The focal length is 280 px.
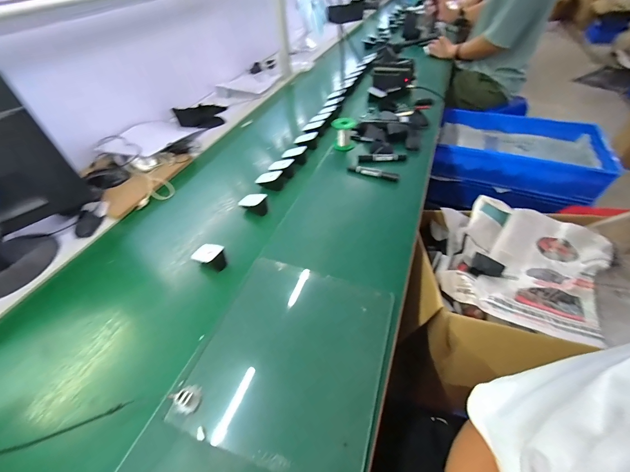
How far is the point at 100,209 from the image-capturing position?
0.68 metres

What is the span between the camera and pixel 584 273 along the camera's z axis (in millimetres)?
568

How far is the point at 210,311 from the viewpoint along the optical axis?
26.30 inches

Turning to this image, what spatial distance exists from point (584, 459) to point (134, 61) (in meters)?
1.33

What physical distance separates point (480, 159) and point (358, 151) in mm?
544

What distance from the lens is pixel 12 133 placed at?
52.6cm

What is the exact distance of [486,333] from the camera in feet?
1.67

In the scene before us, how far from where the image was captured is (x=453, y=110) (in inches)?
51.43

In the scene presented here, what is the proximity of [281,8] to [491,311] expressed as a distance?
1320mm

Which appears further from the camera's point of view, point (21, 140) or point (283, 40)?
point (283, 40)

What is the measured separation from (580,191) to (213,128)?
4.394 feet

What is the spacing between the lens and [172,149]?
830 millimetres

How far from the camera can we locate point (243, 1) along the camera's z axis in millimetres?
1210

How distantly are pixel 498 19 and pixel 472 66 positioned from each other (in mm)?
210

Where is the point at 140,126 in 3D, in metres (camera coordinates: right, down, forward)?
(-0.592, -0.372, 0.946)

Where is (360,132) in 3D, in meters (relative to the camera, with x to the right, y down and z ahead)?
(0.143, -0.328, 0.888)

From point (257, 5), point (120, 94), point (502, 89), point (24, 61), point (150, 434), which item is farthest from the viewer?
point (502, 89)

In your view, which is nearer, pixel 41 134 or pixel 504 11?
pixel 41 134

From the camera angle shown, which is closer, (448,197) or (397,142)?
(397,142)

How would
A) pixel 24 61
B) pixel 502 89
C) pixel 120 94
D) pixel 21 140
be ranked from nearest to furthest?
pixel 21 140
pixel 24 61
pixel 120 94
pixel 502 89

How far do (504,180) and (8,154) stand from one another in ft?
4.73

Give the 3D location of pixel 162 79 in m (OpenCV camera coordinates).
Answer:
(-0.556, -0.571, 1.015)

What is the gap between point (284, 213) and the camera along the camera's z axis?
723 millimetres
